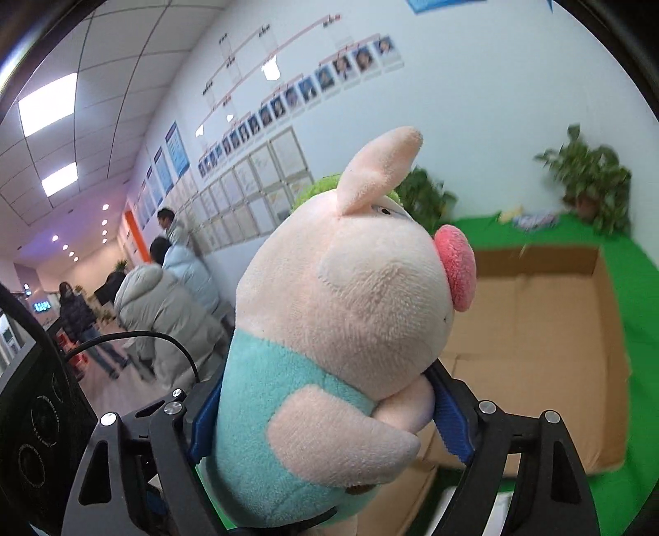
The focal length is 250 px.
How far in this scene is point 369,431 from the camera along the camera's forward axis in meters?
0.068

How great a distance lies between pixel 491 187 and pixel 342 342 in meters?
1.376

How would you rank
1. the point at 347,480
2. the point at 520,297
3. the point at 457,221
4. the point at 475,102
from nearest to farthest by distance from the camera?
the point at 347,480 → the point at 520,297 → the point at 475,102 → the point at 457,221

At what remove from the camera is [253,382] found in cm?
7.5

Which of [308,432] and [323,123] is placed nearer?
[308,432]

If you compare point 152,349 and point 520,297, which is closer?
point 520,297

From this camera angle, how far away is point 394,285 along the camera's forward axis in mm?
74

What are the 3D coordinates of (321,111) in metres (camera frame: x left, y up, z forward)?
(0.053, 1.034, 1.257)

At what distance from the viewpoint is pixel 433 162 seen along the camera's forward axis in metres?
1.136

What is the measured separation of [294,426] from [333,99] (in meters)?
1.572

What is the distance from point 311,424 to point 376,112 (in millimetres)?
1453

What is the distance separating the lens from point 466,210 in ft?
3.880

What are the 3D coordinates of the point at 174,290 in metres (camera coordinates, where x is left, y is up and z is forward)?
(1.135, -0.044, 1.596)

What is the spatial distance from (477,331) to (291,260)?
564mm

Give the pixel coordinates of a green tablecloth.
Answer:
[643, 297]

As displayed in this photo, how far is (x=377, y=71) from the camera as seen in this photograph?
3.300 feet

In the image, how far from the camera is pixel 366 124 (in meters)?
1.188

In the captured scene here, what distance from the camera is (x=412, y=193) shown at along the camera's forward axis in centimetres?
123.4
